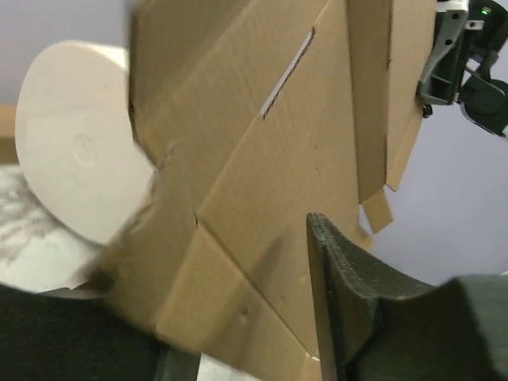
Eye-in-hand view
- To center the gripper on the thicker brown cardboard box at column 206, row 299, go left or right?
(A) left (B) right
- A
